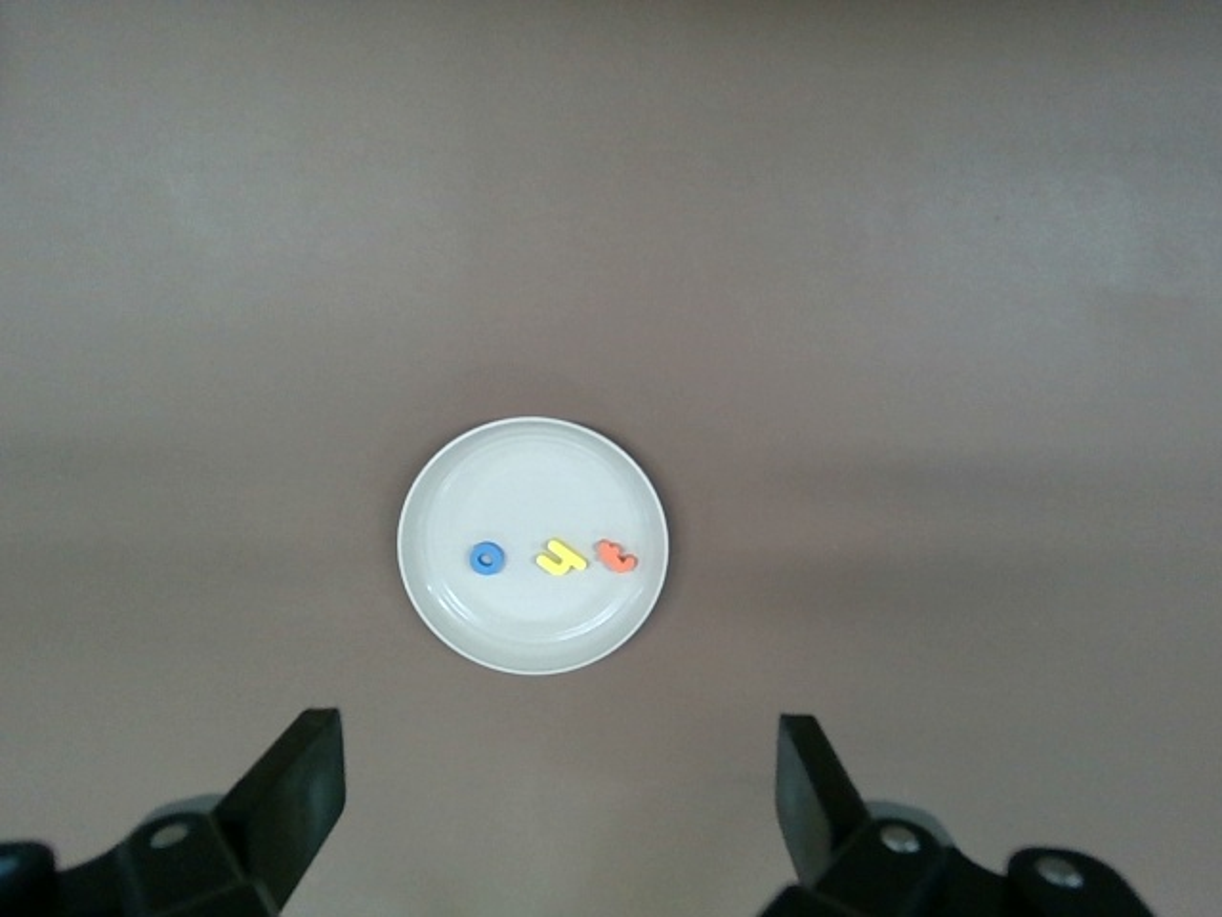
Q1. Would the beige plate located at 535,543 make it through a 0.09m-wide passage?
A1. nope

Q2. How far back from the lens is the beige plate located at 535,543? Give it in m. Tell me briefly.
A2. It's about 0.563m away.

